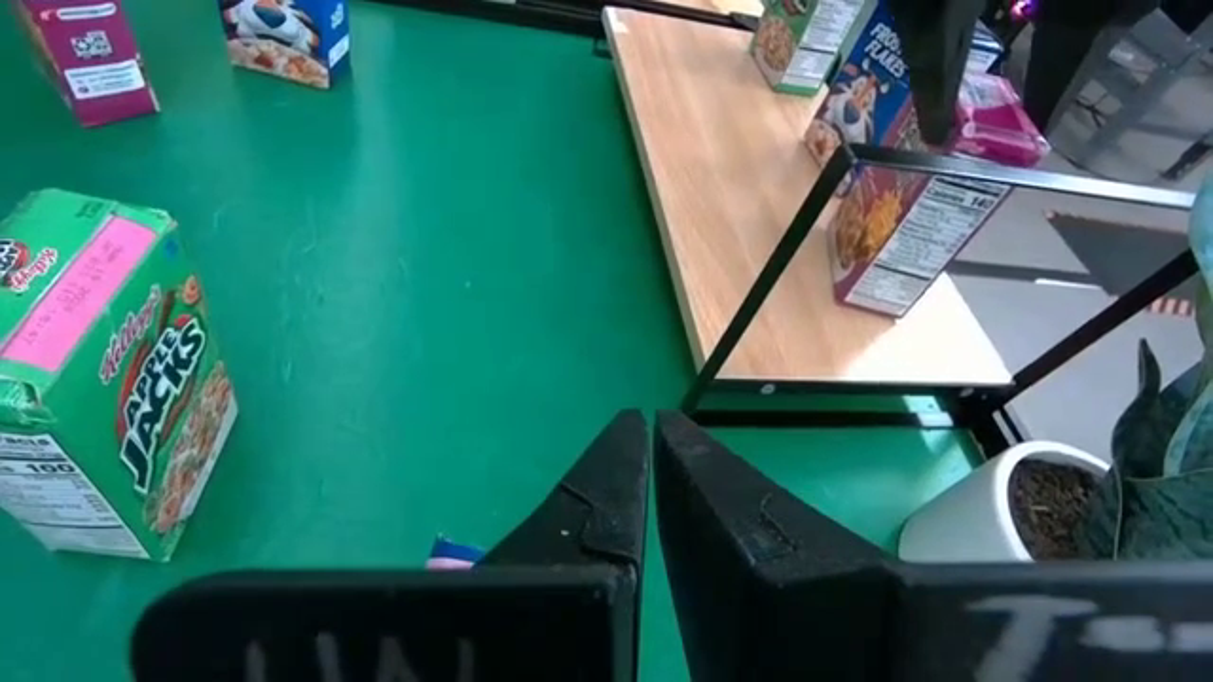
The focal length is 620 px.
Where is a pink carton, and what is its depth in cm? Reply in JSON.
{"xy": [82, 36], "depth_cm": 34.3}
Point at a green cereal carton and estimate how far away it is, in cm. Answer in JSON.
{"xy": [116, 387], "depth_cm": 18.3}
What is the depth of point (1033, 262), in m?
2.096
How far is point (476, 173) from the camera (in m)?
0.433
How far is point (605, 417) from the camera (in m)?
0.331
